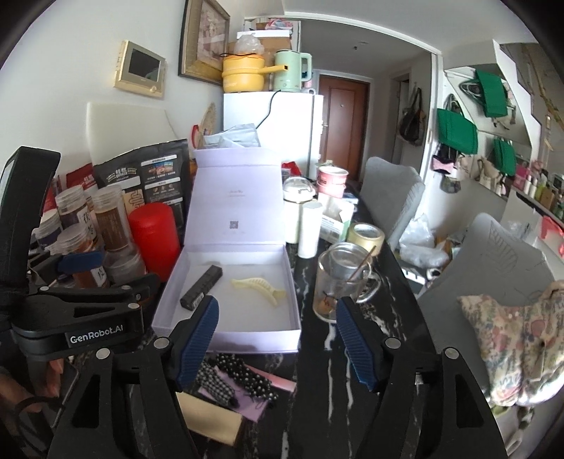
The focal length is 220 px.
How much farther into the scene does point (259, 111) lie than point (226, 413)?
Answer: 75.3 centimetres.
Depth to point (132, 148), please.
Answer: 47.4 centimetres.
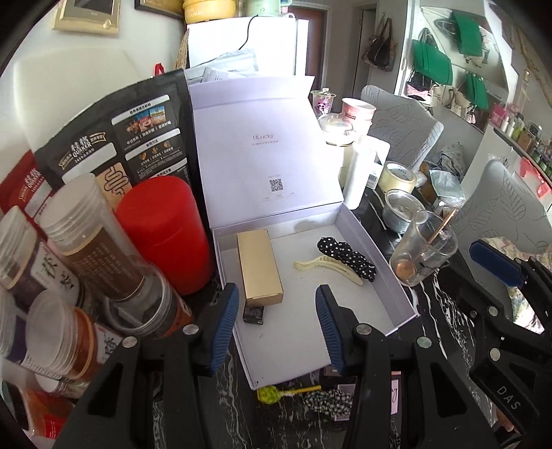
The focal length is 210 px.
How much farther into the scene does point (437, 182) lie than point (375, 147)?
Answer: 93.5 centimetres.
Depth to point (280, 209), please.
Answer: 32.3 centimetres.
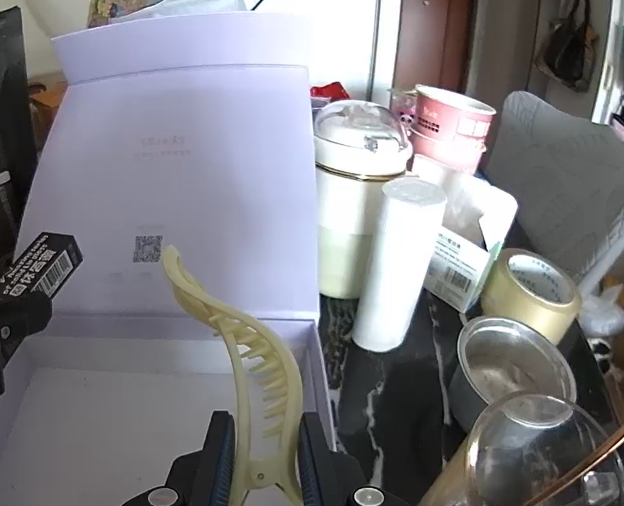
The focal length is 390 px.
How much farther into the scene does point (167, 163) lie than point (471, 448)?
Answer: 14.6 centimetres.
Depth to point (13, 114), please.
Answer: 22.1 centimetres.
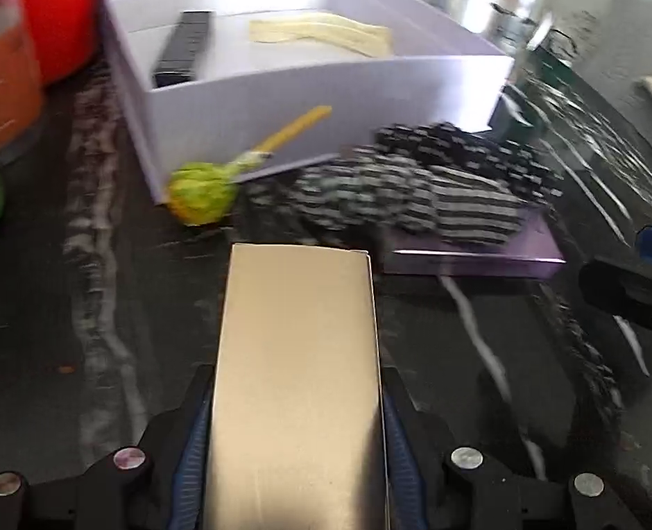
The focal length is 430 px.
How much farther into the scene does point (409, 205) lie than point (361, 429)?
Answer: 6.5 centimetres.
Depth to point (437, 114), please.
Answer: 24.0 centimetres.
